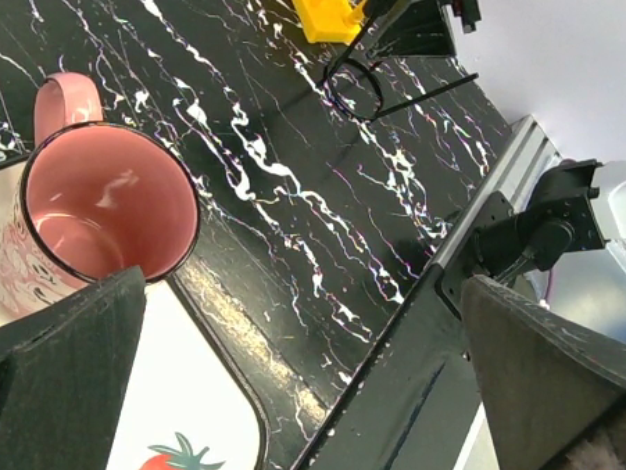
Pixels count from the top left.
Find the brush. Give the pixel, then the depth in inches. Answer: I'd need a view that shows the brush, and this one doesn't.
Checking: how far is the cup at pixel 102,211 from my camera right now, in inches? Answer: 13.5 inches
